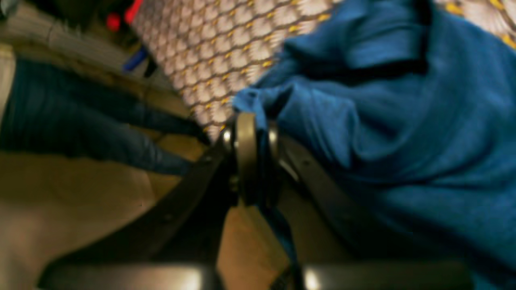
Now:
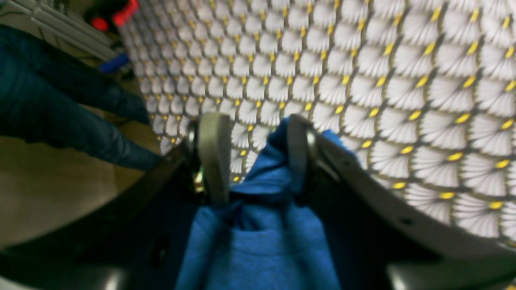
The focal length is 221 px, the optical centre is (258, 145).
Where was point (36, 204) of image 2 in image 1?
[88, 227]
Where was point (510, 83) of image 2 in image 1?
out of view
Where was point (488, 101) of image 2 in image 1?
out of view
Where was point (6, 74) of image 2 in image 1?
[42, 97]
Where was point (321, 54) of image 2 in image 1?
out of view
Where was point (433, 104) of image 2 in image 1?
out of view
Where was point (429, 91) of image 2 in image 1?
out of view
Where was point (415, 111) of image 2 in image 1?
out of view
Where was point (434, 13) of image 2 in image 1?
out of view
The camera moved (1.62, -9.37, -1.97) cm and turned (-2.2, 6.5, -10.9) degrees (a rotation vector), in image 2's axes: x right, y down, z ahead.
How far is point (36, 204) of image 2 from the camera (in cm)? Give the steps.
Same point in image 1: (88, 227)
Lens distortion: small
With the camera's turn undone = (88, 227) rotated by (2.2, -6.5, 10.9) degrees = (33, 187)
Disparity in y = 187 - 204 = -17 px
Pixels from centre = 187 - 145 = 42 px
Depth = (focal length * move down - pixels from centre * move ahead) / disparity = (221 * (-9.37) - 42 * (-1.97)) / (-17) = (-2070.77 - (-82.74)) / (-17) = -1988.03 / (-17) = 116.9 cm
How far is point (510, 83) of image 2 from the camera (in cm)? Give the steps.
Same point in image 1: out of view, so can't triangulate
Depth ~ 14.5 cm
